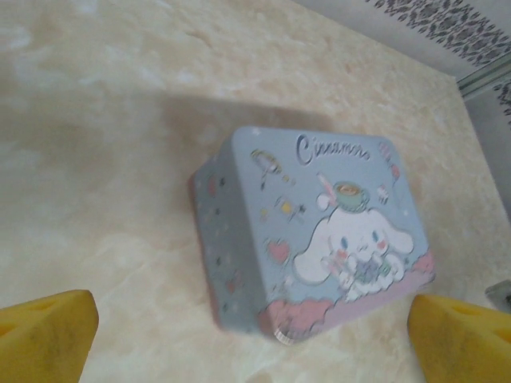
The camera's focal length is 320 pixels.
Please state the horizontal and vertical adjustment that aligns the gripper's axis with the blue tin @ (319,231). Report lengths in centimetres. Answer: It's 4.3 centimetres to the right and 3.8 centimetres down.
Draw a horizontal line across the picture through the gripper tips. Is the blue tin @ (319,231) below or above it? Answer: The blue tin @ (319,231) appears above the gripper tips in the picture.
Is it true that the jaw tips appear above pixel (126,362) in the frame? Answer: Yes.
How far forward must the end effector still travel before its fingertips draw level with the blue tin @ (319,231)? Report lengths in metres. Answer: 0.101 metres from the fingertips.
